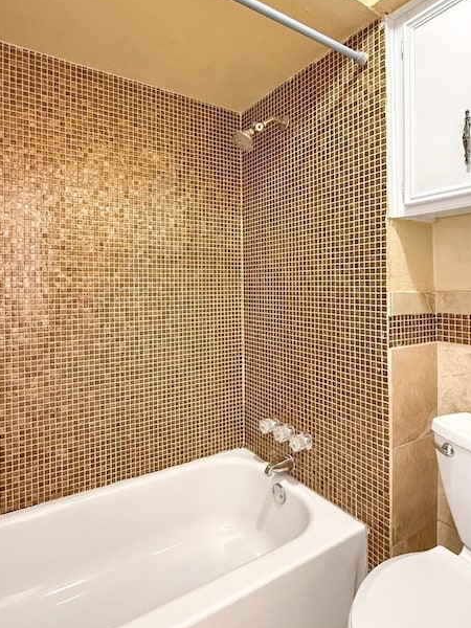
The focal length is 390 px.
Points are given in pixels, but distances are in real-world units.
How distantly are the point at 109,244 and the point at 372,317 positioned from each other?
3.74 feet

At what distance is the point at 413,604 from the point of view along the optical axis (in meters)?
1.15

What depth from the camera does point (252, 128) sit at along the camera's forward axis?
167 centimetres

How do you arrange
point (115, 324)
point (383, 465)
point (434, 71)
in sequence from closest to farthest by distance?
1. point (434, 71)
2. point (383, 465)
3. point (115, 324)

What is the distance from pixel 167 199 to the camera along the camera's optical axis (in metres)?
1.85

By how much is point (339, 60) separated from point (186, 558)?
7.31 feet

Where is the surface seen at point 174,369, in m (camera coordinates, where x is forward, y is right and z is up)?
(1.93, -0.30, -0.27)

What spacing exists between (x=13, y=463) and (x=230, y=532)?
105cm

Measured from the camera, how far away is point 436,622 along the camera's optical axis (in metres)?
1.09

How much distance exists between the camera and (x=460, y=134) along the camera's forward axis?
3.91 ft

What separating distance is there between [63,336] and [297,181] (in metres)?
1.24

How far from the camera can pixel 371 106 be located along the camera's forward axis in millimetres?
1414

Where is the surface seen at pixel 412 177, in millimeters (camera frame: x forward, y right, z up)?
(1330, 601, 470)

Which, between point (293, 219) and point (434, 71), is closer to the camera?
point (434, 71)

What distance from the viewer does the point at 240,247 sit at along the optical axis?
6.95ft

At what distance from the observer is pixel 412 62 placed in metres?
1.28

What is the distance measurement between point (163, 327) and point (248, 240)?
652mm

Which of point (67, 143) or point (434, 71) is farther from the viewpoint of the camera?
point (67, 143)

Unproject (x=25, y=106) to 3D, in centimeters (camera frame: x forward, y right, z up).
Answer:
(149, -86, 85)

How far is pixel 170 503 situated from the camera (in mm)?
1910

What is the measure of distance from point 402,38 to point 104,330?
63.3 inches

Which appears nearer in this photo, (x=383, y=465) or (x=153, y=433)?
(x=383, y=465)

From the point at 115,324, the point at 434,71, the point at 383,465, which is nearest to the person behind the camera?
the point at 434,71
